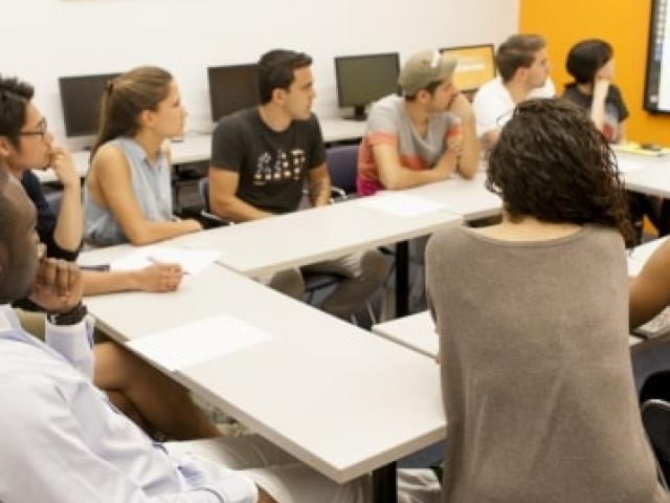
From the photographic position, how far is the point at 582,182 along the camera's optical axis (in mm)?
1574

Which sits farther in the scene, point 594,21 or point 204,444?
point 594,21

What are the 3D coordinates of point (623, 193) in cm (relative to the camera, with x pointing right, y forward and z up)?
(54, 165, 11)

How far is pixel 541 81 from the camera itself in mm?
4230

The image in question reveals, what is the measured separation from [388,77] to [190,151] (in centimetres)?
169

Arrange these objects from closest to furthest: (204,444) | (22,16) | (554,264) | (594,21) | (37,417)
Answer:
1. (37,417)
2. (554,264)
3. (204,444)
4. (22,16)
5. (594,21)

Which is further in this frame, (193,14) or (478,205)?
(193,14)

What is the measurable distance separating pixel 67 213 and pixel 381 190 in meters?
1.51

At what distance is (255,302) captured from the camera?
2.35 meters

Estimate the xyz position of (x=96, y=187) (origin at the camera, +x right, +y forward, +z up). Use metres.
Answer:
(-0.78, 2.98, 0.21)

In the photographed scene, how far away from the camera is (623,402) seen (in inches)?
59.6

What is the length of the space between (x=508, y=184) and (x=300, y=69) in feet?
6.46

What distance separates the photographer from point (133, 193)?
2943 millimetres

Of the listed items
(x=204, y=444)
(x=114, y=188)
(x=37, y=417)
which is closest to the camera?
(x=37, y=417)

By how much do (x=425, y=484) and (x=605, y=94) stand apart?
2.93 m

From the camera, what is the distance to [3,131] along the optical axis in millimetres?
2547

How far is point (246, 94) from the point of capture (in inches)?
211

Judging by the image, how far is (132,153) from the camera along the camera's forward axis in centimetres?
301

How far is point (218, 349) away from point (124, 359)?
1.21 ft

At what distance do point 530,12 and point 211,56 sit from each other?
2477 millimetres

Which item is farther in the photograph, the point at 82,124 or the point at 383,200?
the point at 82,124

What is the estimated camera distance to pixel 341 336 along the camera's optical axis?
6.90 feet

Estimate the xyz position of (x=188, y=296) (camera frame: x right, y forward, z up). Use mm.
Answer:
(-392, 2423, -120)
